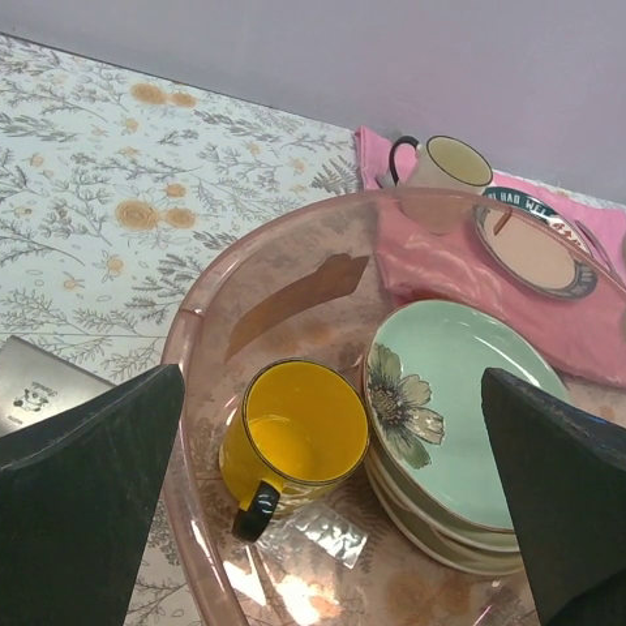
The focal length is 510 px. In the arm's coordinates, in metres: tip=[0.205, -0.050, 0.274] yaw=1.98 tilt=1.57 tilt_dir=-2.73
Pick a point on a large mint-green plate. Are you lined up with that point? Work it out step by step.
Large mint-green plate: at (433, 348)
Spot straight below the gripper: (183, 575)
Offset right in the image ~ 0.161 m
Offset up in the image ~ 0.176 m
Image right, in the arm's axes = (cos(yaw), sin(yaw)) = (cos(1.98), sin(1.98)) = (-0.398, 0.917)
Image up, in the arm's axes = (-sin(yaw), cos(yaw)) = (-0.917, -0.398)
Move = offset right * image right + offset up * image up = 0.161 * (-0.398, 0.917) + 0.176 * (-0.917, -0.398) = (-0.225, 0.078) m
Goal = tip + move = (0.205, -0.050) + (-0.225, 0.078) = (-0.020, 0.028) m
Distance to move = sqrt((-0.225)**2 + 0.078**2) = 0.238 m
Lined up (within 0.02 m)? 0.238 >= 0.02, so no
